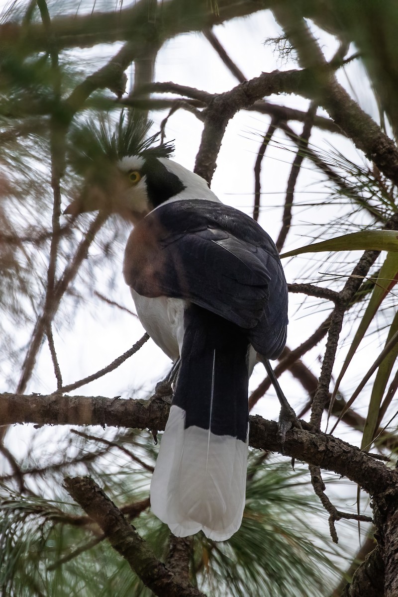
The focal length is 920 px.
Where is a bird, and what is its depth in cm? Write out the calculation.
Location: (192, 316)
Opposite edges: (144, 122), (237, 528)
Size in pixels = sqrt((237 - 144)^2 + (528 - 122)^2) = 417 px
Physical size ≈ 30.0 cm
Depth = focal length * physical size / size in pixels = 920 * 30.0 / 417 = 66.2 cm
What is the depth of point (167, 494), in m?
0.614
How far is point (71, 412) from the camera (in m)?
0.613
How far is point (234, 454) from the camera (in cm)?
63.9
